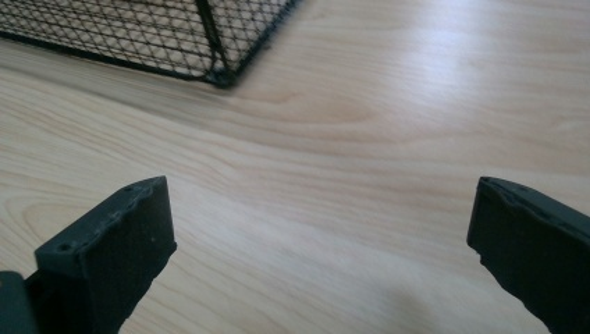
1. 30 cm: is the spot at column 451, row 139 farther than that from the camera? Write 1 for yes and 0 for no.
0
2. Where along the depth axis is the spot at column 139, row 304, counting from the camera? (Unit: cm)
13.0 cm.
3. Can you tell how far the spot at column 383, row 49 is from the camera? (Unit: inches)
8.5 in.
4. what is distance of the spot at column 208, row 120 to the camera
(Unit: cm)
19.0 cm.
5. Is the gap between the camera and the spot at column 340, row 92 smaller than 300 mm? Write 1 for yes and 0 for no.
1
